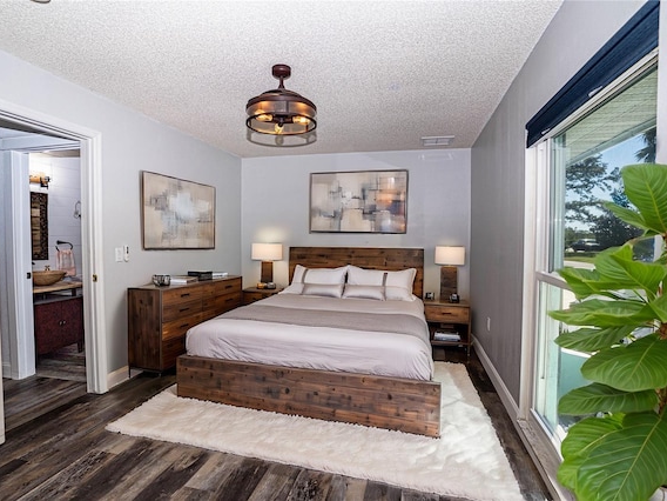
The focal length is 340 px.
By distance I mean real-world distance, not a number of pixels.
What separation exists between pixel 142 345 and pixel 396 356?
2374mm

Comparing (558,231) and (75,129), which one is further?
(75,129)

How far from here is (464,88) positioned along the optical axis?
2744mm

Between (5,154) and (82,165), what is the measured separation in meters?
1.07

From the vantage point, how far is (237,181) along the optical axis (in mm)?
5131

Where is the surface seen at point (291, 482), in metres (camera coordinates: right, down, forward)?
(-0.23, 1.26, 1.84)

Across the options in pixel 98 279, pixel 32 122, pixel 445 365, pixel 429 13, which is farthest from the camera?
pixel 445 365

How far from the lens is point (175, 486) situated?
71.0 inches

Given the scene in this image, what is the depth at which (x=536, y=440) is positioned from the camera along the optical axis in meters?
2.12

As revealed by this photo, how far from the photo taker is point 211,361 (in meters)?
2.66

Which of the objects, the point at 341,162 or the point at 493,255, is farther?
the point at 341,162

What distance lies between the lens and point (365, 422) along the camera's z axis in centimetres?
235

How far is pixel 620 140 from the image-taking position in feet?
4.91

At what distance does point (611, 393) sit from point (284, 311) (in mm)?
2552

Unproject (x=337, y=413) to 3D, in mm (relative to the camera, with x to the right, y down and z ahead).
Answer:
(29, 1147, 2398)

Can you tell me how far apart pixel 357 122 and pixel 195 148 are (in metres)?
2.05

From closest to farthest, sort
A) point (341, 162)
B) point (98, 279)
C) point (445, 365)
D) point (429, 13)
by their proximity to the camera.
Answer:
point (429, 13), point (98, 279), point (445, 365), point (341, 162)

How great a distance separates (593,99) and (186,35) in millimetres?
2229

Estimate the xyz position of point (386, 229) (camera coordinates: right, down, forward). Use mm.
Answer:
(735, -281, 4681)

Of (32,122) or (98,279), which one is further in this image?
(98,279)

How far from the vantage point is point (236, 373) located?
102 inches

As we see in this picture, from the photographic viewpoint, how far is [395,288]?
12.9 ft

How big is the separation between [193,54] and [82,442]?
264cm
